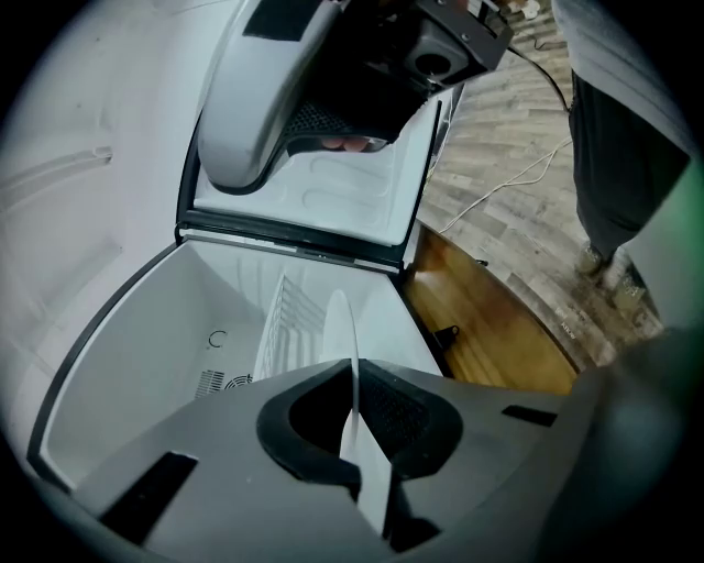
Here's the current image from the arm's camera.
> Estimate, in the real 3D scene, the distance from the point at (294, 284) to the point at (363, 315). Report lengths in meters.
0.190
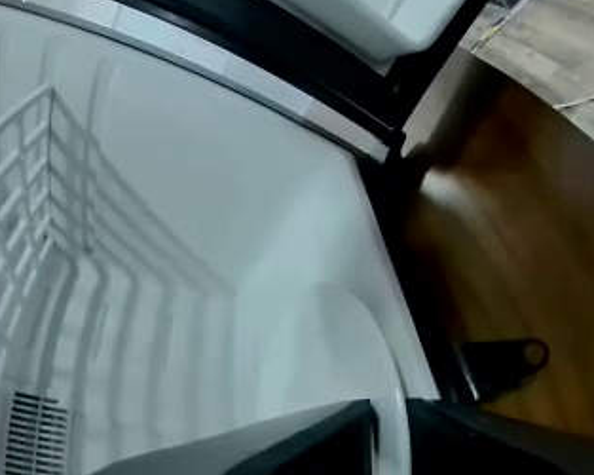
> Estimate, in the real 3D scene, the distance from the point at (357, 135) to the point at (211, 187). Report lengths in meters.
0.131
